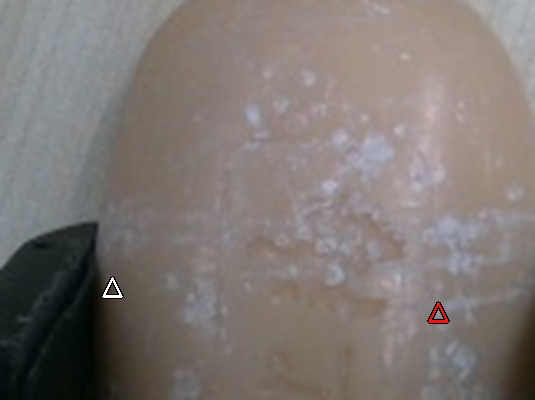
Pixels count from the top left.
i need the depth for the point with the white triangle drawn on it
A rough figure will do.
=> 8 cm
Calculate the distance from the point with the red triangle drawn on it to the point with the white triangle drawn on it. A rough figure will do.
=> 4 cm
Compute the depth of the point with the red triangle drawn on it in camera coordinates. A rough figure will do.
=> 7 cm
